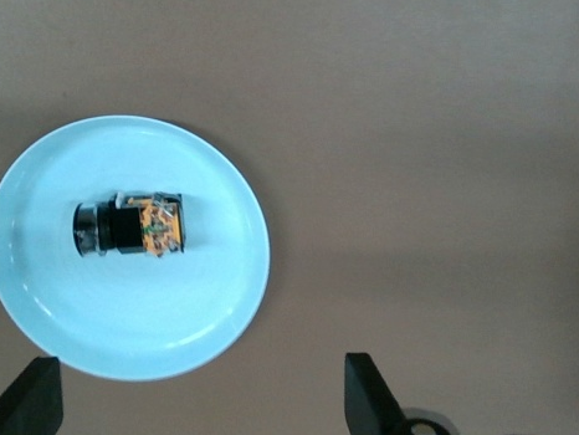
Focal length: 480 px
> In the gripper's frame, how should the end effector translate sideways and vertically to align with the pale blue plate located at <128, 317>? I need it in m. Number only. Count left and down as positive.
(0.067, 0.049)
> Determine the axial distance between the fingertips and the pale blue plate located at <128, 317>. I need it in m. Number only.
0.175
